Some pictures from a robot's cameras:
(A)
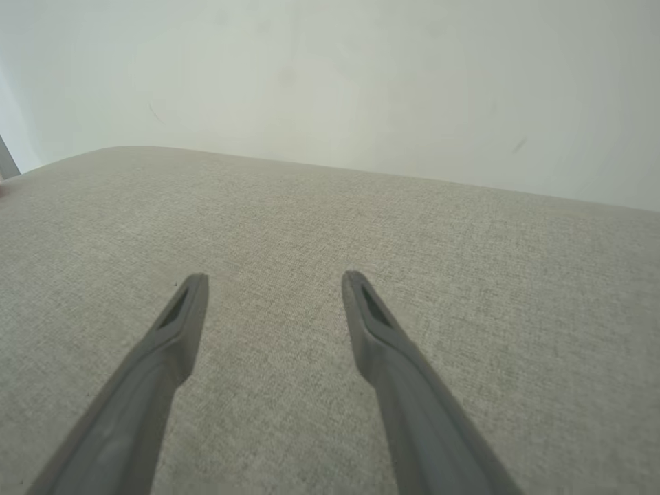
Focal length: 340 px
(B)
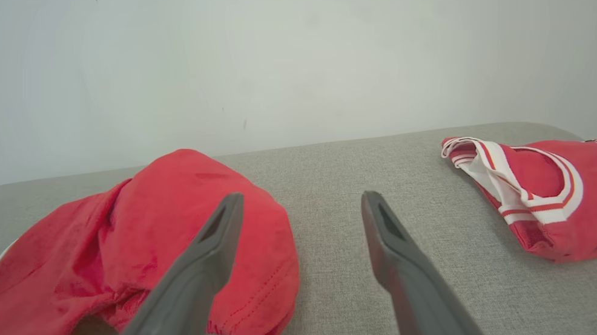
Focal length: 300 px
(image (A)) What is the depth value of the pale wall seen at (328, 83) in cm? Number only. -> 45.8
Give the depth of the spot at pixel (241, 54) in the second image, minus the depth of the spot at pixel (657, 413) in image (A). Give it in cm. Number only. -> 43.6
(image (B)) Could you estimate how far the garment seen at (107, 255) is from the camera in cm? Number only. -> 18.4
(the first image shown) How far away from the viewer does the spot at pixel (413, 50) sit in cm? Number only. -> 40.4
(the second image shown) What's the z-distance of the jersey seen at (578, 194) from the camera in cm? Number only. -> 19.8
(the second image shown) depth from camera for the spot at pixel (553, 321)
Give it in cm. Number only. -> 15.8
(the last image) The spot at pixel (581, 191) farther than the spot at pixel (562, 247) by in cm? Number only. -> 3.1
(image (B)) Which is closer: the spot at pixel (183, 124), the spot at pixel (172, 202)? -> spot at pixel (172, 202)
